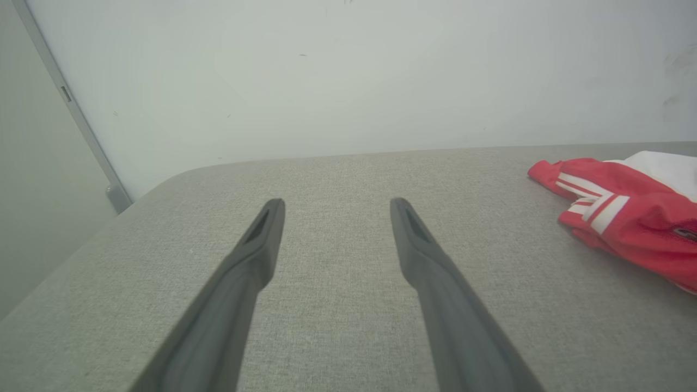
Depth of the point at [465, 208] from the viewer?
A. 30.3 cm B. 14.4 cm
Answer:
A
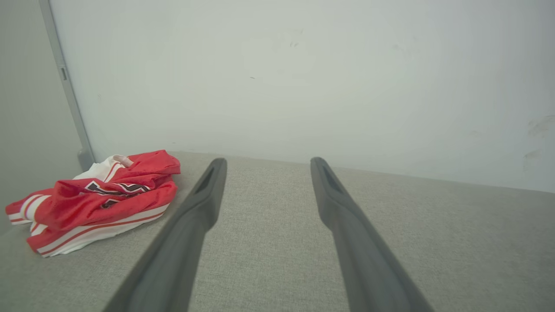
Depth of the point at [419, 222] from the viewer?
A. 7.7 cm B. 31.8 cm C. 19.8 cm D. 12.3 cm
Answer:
B
